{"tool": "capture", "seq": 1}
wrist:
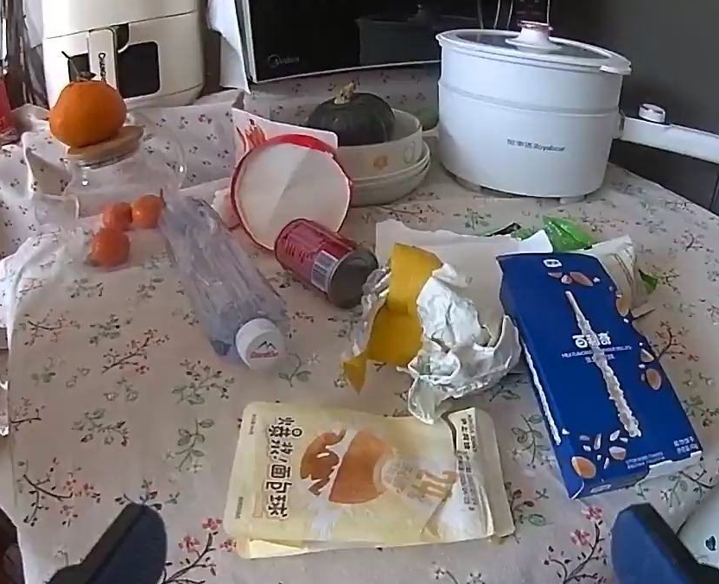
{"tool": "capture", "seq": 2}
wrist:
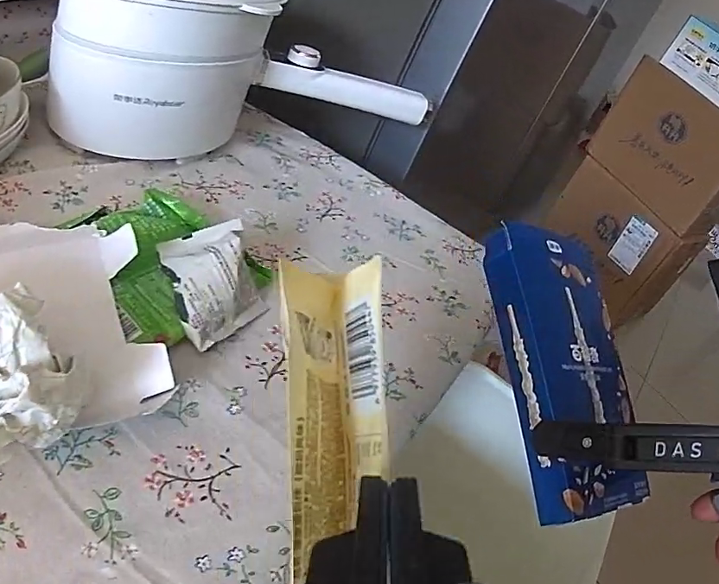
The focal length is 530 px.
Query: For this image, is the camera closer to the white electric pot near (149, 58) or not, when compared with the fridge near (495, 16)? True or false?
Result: True.
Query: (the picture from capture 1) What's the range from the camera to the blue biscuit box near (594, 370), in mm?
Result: ~302 mm.
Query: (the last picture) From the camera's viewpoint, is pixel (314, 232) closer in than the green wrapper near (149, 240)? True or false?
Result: False.
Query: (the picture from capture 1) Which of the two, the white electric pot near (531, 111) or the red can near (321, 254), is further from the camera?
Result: The white electric pot.
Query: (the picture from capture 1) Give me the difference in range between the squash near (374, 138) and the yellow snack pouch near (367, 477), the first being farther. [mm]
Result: ~287 mm.
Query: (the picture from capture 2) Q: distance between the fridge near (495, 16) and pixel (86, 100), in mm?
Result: ~472 mm.
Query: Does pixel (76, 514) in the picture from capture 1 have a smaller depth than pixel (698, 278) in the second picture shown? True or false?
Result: True.
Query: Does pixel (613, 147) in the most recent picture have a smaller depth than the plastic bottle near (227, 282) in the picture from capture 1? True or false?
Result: False.
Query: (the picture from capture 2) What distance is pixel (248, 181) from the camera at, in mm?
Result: ~521 mm.
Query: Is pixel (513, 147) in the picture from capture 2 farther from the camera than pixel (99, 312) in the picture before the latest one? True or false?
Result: True.
